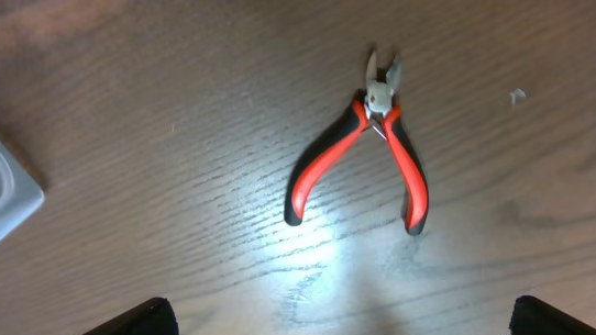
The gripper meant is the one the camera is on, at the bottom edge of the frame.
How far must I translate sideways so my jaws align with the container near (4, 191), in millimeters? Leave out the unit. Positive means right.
-190
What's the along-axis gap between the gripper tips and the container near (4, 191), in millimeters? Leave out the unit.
111
